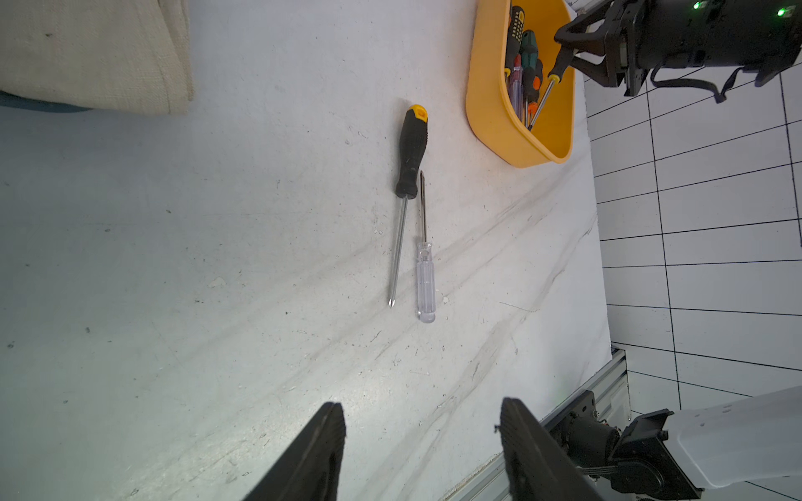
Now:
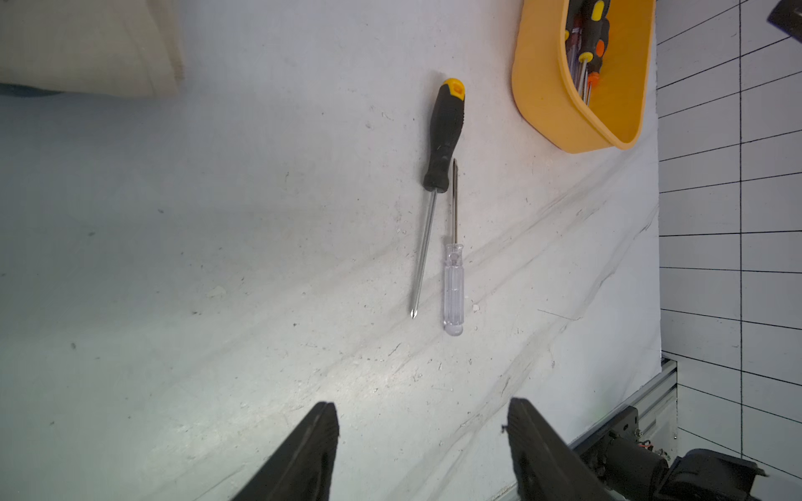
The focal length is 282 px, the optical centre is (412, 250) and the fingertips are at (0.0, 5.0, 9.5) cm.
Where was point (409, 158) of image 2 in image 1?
[382, 170]
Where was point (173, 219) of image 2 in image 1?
[179, 218]
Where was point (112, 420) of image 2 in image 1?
[121, 399]
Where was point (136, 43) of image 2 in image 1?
[162, 71]
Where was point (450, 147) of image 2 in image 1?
[417, 160]
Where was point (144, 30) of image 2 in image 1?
[169, 61]
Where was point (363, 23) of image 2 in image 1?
[340, 59]
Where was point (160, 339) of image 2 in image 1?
[166, 325]
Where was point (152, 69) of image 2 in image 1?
[171, 92]
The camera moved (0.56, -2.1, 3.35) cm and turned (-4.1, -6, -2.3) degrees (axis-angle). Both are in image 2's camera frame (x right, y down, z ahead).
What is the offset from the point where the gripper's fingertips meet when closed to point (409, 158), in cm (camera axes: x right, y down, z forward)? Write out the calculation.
In image 1: (382, 170)
Lens distortion: small, but non-square pixels can throw off triangulation
Depth ≈ 22.8 cm
Right of the camera ≈ -0.2 cm
Down from the camera ≈ -7.0 cm
From the fingertips = (right, down, depth) - fingertips = (-0.2, -7.0, 22.8) - (0.0, 5.0, 9.5) = (-0.2, -12.0, 13.3) cm
Would closing now pinch that exact spot? no
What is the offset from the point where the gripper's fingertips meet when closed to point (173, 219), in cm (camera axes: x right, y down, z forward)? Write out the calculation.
In image 1: (179, 218)
Lens distortion: small
Without the rotation = (179, 218) rotated by (4.1, 6, 2.3) degrees = (224, 192)
Parallax in x = 224 - 173 = 51 px
Pixels from centre = 224 - 412 = -188 px
Depth = (focal length * move right - pixels from centre * move ahead) / parallax = (282 * 0.56 - (-188) * 3.35) / 51 = (157.92 - (-629.8)) / 51 = 787.72 / 51 = 15.4 cm
Right of the camera = (x - centre x) * depth / focal length = (173 - 412) * 15.4 / 282 = -13.1 cm
Down from the camera = (y - centre y) * depth / focal length = (219 - 250) * 15.4 / 282 = -1.7 cm
From the fingertips = (right, down, depth) - fingertips = (-13.1, -1.7, 15.4) - (0.0, 5.0, 9.5) = (-13.1, -6.7, 5.9) cm
Would closing now pinch that exact spot? no
